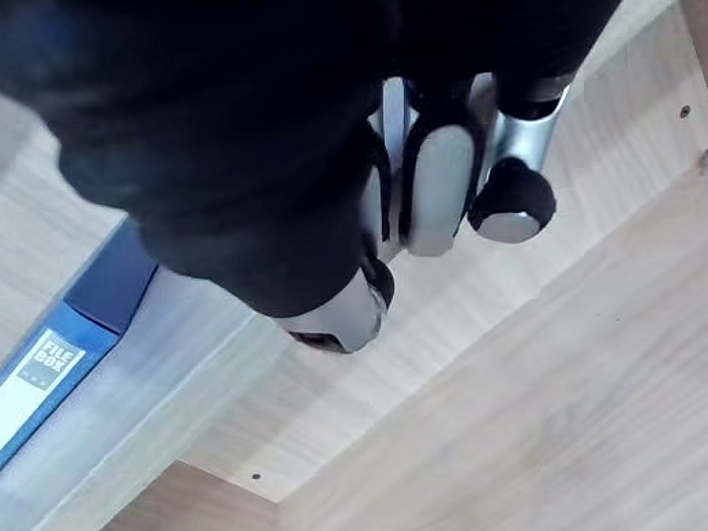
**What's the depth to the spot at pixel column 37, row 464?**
17.6 cm

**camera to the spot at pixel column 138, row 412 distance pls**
14.0 cm

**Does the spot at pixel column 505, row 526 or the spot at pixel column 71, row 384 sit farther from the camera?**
The spot at pixel column 505, row 526

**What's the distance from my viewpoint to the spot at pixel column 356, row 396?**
46.1 cm

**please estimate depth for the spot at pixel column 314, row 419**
46.5 cm

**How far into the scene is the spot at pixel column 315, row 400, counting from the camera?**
45.3 cm

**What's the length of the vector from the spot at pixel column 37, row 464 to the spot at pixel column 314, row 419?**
31.7 cm

